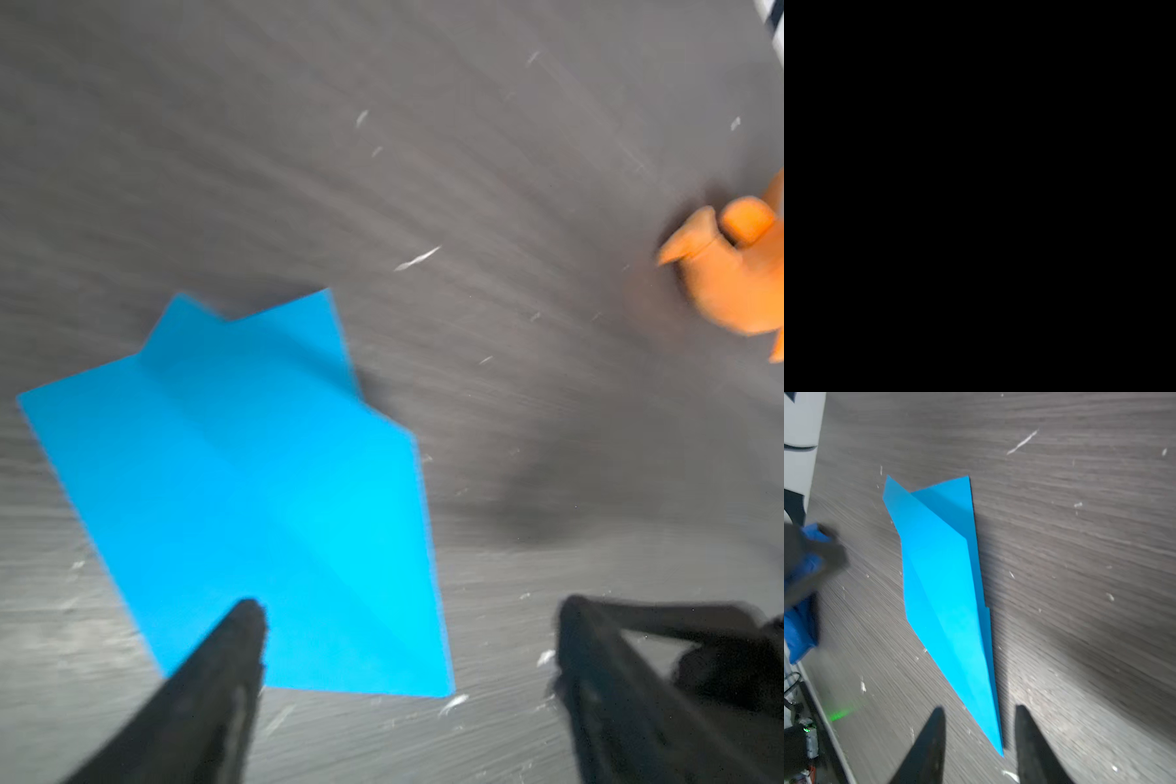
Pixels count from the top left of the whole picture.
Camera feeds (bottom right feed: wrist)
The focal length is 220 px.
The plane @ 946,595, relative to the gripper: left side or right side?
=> Left.
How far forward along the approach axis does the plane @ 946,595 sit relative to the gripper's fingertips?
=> 3.1 inches.
